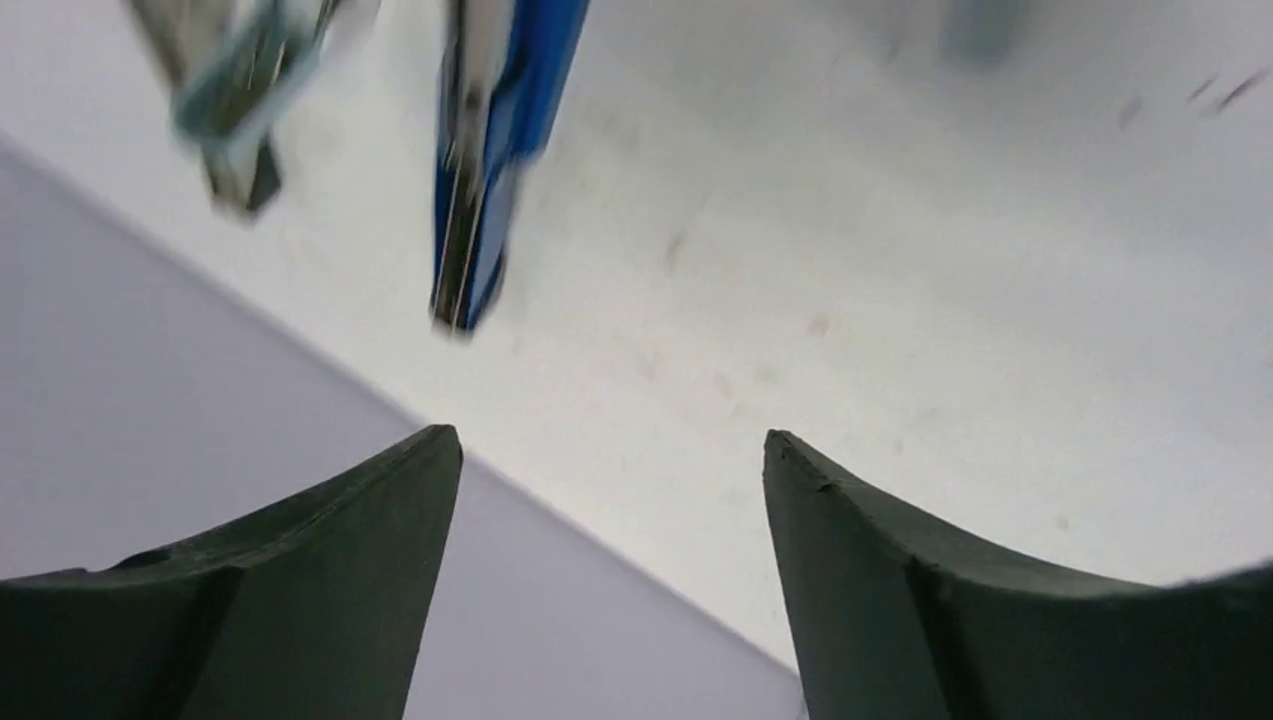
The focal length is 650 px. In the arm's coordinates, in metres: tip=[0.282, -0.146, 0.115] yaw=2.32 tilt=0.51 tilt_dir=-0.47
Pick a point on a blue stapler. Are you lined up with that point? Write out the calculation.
Blue stapler: pixel (511, 36)
Spot straight below the gripper: (778, 161)
Error right in the picture ~ -0.076 m
Error up in the picture ~ 0.030 m
Picture right, in the arm's axes = (cos(yaw), sin(yaw)) = (cos(2.32), sin(2.32)) = (-0.681, 0.732)
Picture up, in the arm's axes = (-sin(yaw), cos(yaw)) = (-0.732, -0.681)
Move = error right * picture right + error up * picture up = -0.076 * (-0.681, 0.732) + 0.030 * (-0.732, -0.681) = (0.030, -0.076) m
Target = tip + move = (0.282, -0.146) + (0.030, -0.076) = (0.312, -0.222) m
Length of the move = sqrt(0.030**2 + (-0.076)**2) = 0.082 m
Lined up (within 0.02 m)? 0.082 >= 0.02, so no
